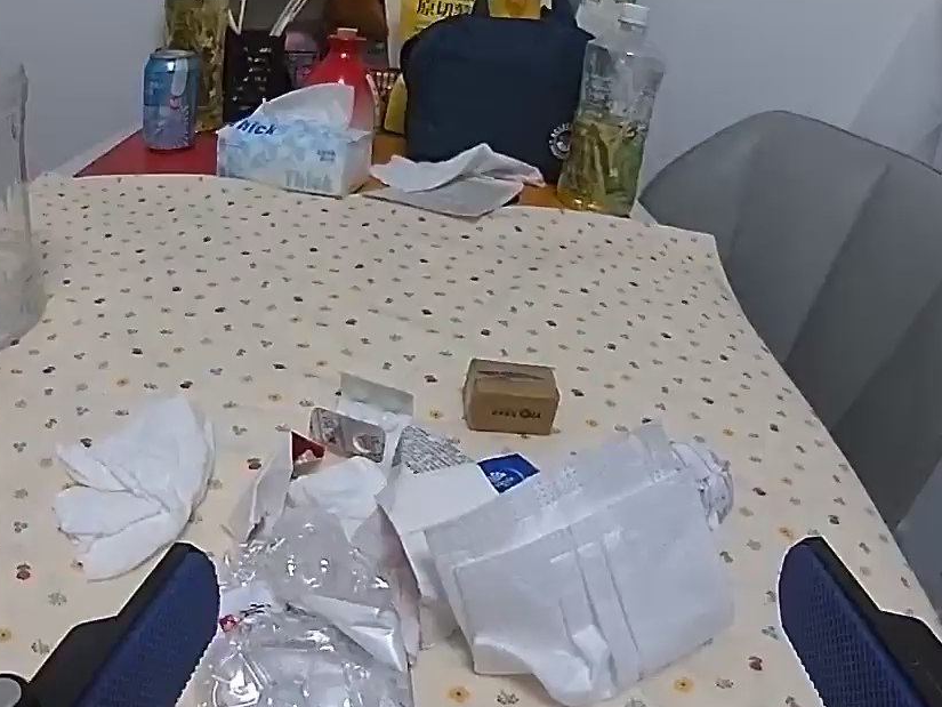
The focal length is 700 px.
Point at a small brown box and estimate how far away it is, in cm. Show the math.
Location: (510, 394)
Endpoints: (461, 393), (559, 402)
Span in the image = √((559 - 461)² + (402 - 393)²) = 98 px
Physical span ≈ 5.2 cm
Distance = focal length × physical span / span in the image = 700 × 5.2 / 98 = 37.1 cm
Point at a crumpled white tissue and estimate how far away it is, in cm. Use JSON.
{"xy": [141, 489], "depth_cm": 27.3}
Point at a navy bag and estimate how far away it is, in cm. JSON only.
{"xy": [494, 78], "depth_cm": 74.4}
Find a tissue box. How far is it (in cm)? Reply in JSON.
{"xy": [295, 152], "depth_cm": 62.5}
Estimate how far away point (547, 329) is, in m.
0.492
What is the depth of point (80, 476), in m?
0.279
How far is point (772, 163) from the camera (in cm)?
79.5
